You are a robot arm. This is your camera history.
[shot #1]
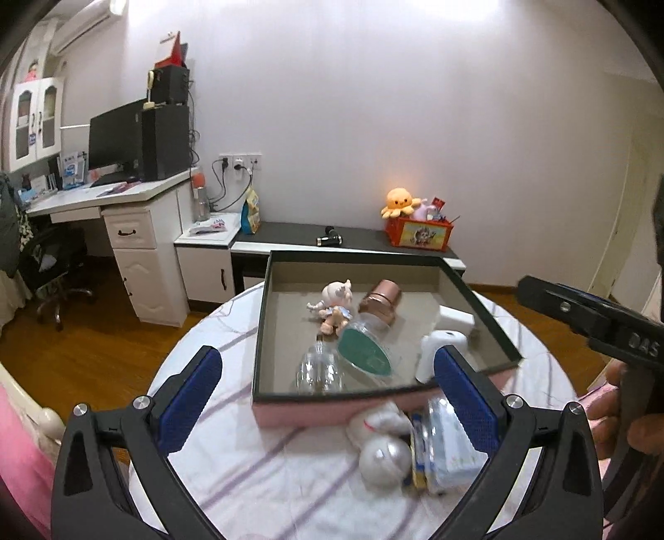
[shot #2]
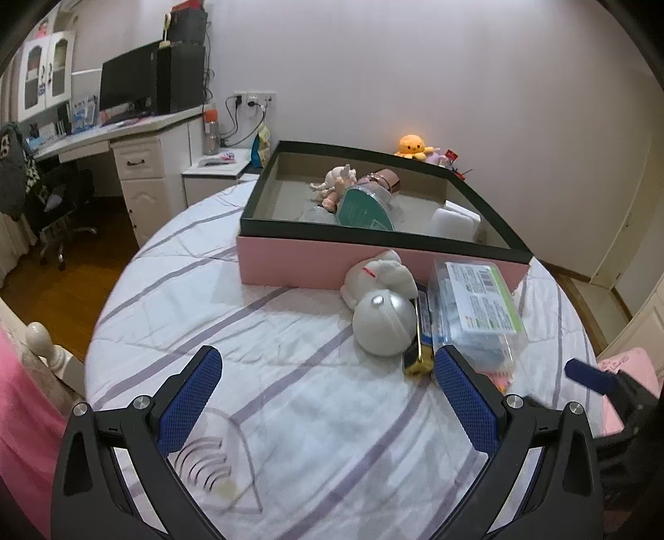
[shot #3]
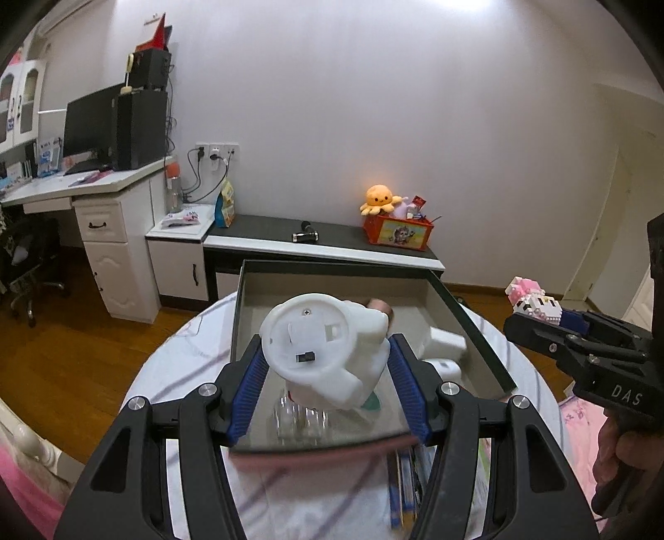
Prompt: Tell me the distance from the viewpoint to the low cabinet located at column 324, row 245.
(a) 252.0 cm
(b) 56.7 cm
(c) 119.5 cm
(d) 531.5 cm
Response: c

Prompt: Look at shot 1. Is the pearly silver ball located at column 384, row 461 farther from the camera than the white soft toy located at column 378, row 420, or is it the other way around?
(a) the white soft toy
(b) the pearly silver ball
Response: a

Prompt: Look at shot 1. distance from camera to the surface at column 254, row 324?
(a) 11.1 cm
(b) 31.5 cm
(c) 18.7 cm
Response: b

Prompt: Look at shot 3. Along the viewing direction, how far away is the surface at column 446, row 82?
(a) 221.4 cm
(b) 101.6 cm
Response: b

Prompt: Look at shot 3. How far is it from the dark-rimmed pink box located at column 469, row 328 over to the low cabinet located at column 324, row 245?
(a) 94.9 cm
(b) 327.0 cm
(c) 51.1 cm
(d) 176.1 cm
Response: a

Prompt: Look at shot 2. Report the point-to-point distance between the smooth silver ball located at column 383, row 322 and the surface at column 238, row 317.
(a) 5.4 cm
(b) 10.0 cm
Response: b

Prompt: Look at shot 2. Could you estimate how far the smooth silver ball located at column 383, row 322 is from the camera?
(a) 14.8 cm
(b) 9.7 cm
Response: a

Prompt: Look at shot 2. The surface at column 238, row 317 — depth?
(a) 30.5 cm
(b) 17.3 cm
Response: b

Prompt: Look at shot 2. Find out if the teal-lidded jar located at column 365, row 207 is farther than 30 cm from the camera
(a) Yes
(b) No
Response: b

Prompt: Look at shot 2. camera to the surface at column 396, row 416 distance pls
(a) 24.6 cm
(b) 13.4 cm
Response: b

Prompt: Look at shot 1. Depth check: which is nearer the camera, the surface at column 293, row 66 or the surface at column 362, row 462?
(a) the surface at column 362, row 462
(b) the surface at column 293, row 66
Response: a

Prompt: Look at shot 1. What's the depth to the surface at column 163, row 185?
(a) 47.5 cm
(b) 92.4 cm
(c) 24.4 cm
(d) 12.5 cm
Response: b

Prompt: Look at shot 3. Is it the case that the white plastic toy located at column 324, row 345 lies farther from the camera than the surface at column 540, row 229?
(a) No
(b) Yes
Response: a

